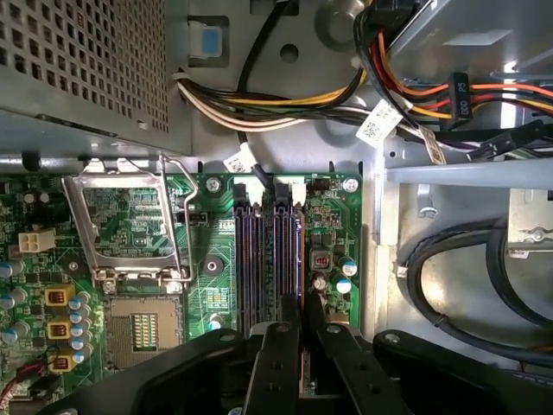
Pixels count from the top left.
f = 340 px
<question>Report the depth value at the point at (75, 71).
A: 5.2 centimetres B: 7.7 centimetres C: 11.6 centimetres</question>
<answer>B</answer>
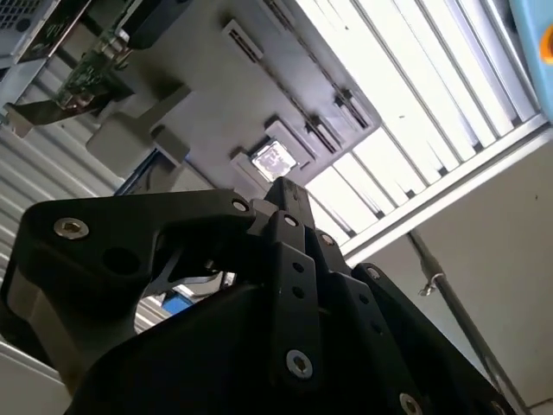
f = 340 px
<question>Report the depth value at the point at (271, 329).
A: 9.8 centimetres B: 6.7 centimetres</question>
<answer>B</answer>
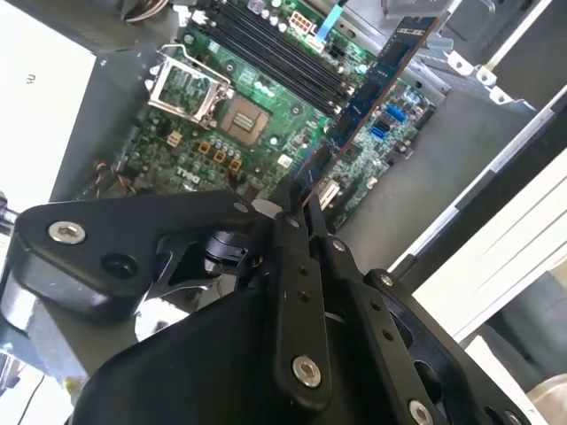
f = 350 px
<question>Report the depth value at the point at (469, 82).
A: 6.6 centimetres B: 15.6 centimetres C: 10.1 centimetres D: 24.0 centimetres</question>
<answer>D</answer>
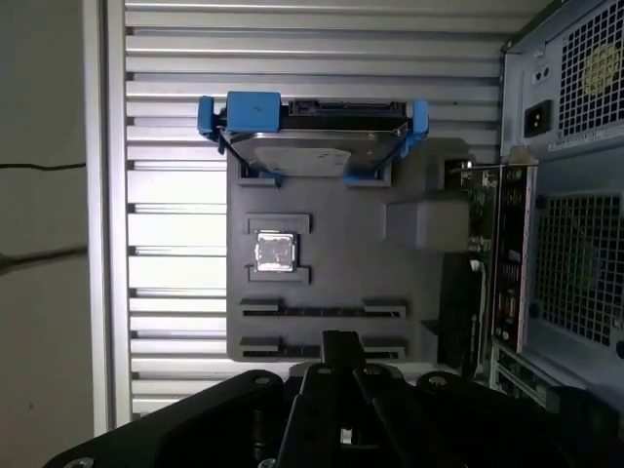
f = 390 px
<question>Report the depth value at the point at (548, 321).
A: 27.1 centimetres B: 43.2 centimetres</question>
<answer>A</answer>
